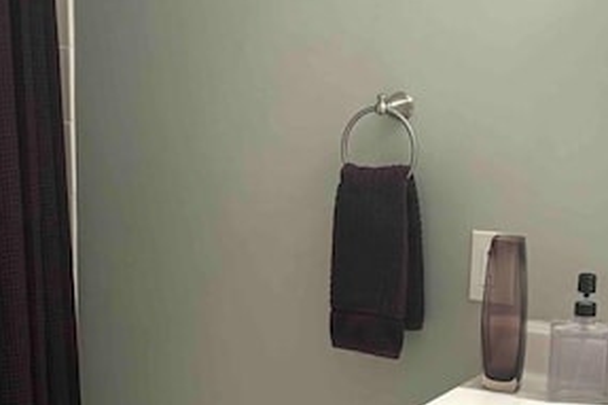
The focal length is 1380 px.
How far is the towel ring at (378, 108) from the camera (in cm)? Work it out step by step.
Endpoints: (411, 95), (411, 172)
Physical span ≈ 13.2 cm
Span in the image = 172 − 95 = 77 px
Distance = focal length × physical span ÷ span in the image = 1380 × 13.2 ÷ 77 = 236.6 cm
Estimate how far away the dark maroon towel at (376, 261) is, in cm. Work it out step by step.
Endpoints: (377, 165), (376, 357)
Physical span ≈ 32.6 cm
Span in the image = √((377 − 376)² + (357 − 165)²) = 192 px
Distance = focal length × physical span ÷ span in the image = 1380 × 32.6 ÷ 192 = 234.3 cm
